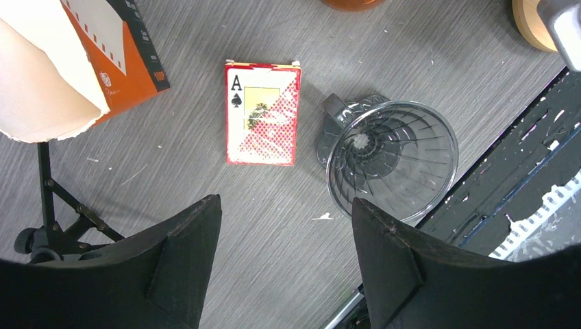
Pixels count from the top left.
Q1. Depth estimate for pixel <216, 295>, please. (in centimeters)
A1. It's about 36.1 centimeters away.

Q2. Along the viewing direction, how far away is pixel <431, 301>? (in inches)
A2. I'd say 2.6 inches.

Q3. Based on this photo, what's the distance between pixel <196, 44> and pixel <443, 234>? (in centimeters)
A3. Best guess: 34.2 centimeters.

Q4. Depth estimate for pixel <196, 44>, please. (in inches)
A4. Estimated at 10.3 inches.

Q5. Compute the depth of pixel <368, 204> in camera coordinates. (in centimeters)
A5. I'd say 12.5 centimeters.

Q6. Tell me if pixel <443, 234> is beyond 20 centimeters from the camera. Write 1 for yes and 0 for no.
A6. 1

